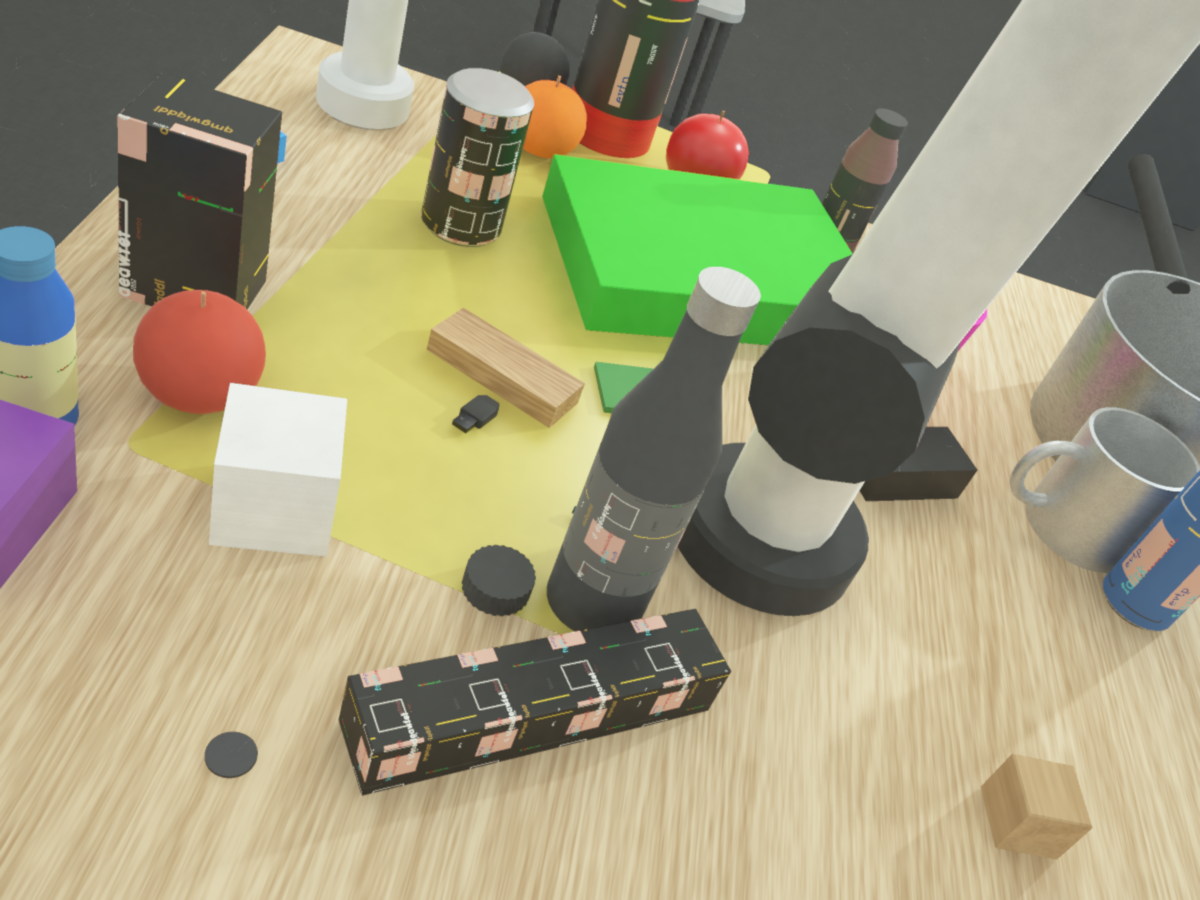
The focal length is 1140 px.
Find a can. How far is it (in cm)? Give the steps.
Location: (476, 156)
Endpoints: (453, 243), (495, 72)
Size in the image = sqrt((495 - 453)**2 + (243 - 72)**2) = 176 px
Actual size ~ 13.2 cm
Depth = focal length * actual size / size in the image = 1140 * 13.2 / 176 = 85.5 cm
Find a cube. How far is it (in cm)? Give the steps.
Location: (277, 470)
Endpoints: (266, 550), (287, 391)
Size in the image = sqrt((287 - 266)**2 + (550 - 391)**2) = 160 px
Actual size ~ 8.9 cm
Depth = focal length * actual size / size in the image = 1140 * 8.9 / 160 = 63.4 cm
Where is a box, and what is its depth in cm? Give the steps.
Location: (526, 698)
Endpoints: (344, 738), (717, 647)
Size in the image = sqrt((717 - 344)**2 + (738 - 647)**2) = 384 px
Actual size ~ 20.2 cm
Depth = focal length * actual size / size in the image = 1140 * 20.2 / 384 = 60.0 cm
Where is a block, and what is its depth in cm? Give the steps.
Location: (505, 367)
Endpoints: (437, 324), (571, 408)
Size in the image = sqrt((571 - 437)**2 + (408 - 324)**2) = 158 px
Actual size ~ 11.1 cm
Depth = focal length * actual size / size in the image = 1140 * 11.1 / 158 = 80.1 cm
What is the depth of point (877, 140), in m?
0.991
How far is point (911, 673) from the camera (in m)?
0.701
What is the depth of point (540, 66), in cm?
105.6
